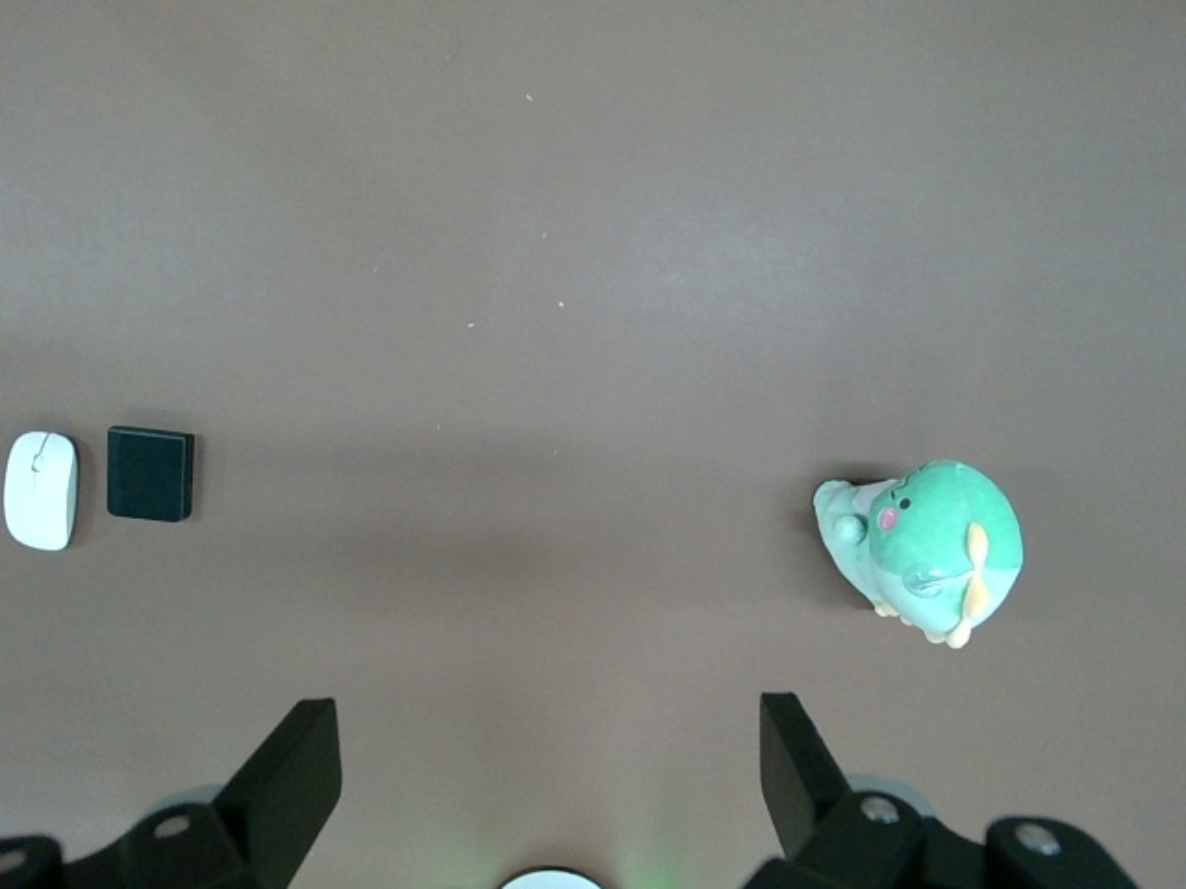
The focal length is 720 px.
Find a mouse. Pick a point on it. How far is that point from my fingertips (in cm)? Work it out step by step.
Where the fingertips would meet: pixel (550, 708), depth ≈ 16.4 cm
Mouse: pixel (43, 458), depth ≈ 64.9 cm
Ahead = object depth - fingertip depth = 64.9 - 16.4 = 48.5 cm
Right of the fingertips ≈ -49.5 cm
Down from the fingertips ≈ -5.0 cm
Straight-line distance = sqrt(ahead^2 + right^2 + down^2) = sqrt(48.5^2 + (-49.5)^2 + (-5.0)^2) = 69.5 cm
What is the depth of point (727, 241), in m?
0.63
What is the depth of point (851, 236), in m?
0.63
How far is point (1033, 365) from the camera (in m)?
0.64
